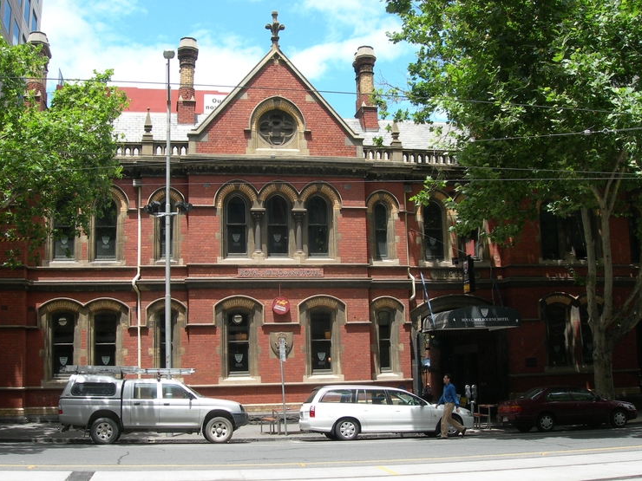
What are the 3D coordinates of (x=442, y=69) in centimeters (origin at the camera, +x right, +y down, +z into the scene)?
(408, -576, 2441)

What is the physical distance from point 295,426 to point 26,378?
8910 millimetres

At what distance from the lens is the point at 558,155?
19.5 meters

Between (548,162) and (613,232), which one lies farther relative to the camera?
(613,232)

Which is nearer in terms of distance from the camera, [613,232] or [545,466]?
[545,466]

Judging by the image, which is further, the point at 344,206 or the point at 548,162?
the point at 344,206

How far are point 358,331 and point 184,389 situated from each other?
796cm

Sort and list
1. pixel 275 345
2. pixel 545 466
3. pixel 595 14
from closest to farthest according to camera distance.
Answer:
1. pixel 545 466
2. pixel 595 14
3. pixel 275 345

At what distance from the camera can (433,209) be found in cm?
2717

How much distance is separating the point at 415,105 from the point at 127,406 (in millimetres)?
13749

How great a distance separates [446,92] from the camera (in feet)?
71.9

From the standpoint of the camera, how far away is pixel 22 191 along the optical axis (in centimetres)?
1948

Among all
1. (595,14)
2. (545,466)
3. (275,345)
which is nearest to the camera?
(545,466)

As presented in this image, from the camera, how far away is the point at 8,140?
60.5 ft

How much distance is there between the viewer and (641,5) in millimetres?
19001

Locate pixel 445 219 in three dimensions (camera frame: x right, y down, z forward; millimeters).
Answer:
(4656, -779, 27077)

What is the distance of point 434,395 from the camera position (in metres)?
27.1

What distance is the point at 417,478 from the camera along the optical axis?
11.5 meters

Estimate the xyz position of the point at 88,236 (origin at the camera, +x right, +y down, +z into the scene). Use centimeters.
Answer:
(-779, -14, 2426)

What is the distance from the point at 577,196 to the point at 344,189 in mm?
8137

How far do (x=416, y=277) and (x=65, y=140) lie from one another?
12909 millimetres

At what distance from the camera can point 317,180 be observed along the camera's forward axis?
25329 mm

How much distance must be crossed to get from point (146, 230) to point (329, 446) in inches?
455
